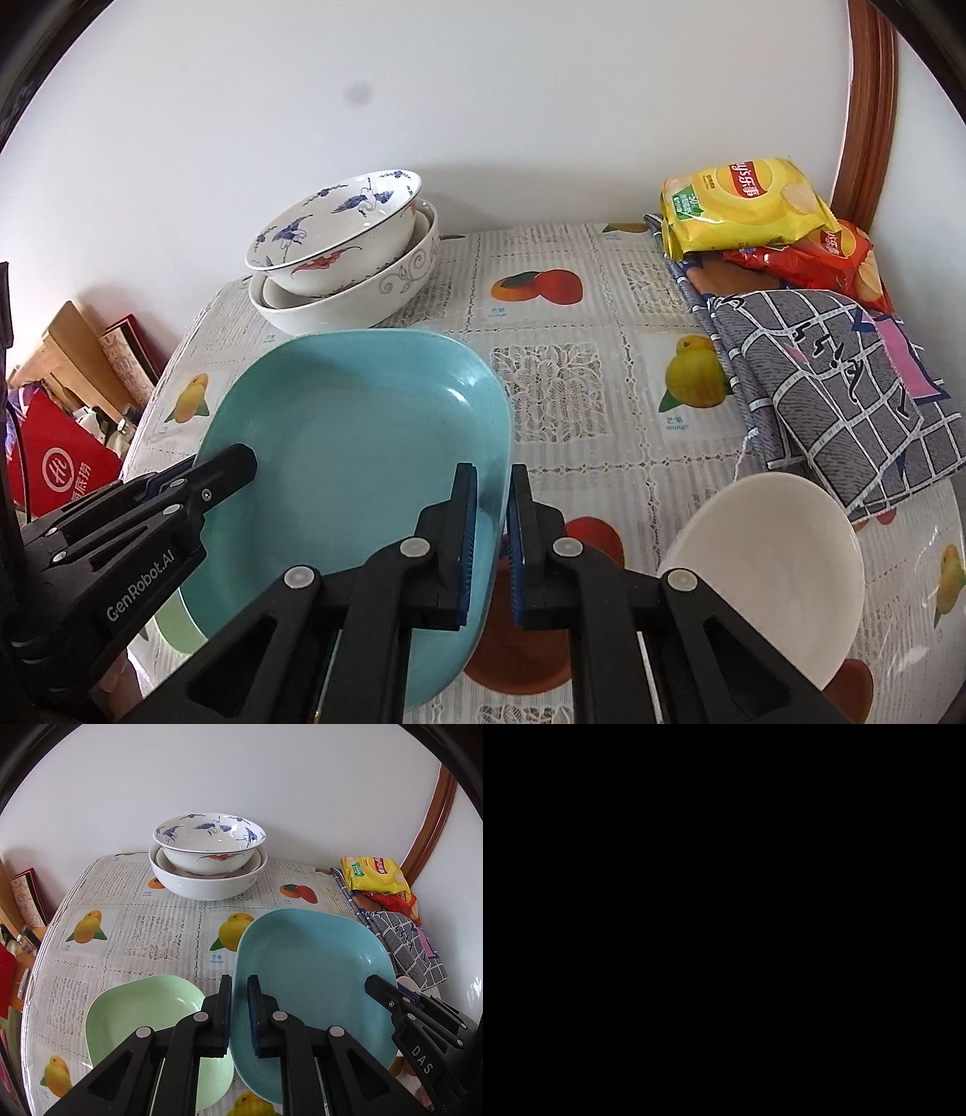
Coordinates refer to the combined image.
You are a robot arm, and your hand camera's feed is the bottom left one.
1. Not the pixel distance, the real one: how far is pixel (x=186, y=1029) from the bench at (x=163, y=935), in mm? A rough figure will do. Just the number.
195
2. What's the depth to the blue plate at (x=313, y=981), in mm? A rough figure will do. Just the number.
143
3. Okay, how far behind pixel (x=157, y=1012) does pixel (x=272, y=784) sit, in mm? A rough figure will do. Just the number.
112
